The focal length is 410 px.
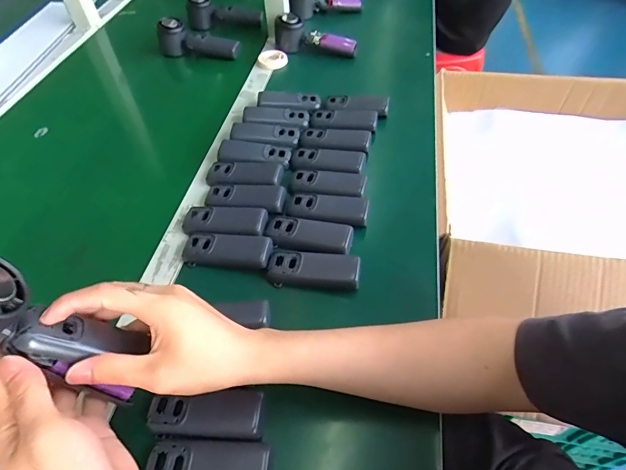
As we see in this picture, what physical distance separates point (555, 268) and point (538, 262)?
21mm

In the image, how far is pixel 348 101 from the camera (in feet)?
2.136

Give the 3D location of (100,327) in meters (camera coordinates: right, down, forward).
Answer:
(-0.171, 0.074, 0.327)

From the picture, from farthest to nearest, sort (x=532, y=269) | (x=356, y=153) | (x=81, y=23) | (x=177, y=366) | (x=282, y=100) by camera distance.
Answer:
(x=81, y=23) > (x=282, y=100) > (x=356, y=153) > (x=532, y=269) > (x=177, y=366)

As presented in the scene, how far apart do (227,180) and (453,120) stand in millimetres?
510

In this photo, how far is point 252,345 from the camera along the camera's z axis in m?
0.321

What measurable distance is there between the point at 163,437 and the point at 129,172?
25.63 inches

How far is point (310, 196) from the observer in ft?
1.733

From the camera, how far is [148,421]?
0.361m

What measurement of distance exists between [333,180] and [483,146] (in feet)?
1.583

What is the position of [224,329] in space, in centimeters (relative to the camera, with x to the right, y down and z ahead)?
(-7.0, 7.4, 31.8)

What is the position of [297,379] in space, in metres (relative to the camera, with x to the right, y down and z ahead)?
(-0.013, 0.119, 0.334)

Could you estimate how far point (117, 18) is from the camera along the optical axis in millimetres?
935

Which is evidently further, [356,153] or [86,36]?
[86,36]

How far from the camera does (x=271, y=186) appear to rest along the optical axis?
53.8 centimetres

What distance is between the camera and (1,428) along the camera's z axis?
0.828 ft

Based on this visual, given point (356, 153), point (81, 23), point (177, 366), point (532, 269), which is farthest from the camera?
point (81, 23)

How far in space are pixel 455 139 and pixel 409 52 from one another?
8.01 inches

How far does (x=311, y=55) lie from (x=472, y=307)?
1.859ft

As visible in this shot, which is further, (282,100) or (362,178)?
(282,100)

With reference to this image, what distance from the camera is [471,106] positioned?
815 mm

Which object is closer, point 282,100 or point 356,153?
point 356,153

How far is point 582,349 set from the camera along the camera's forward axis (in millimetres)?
302
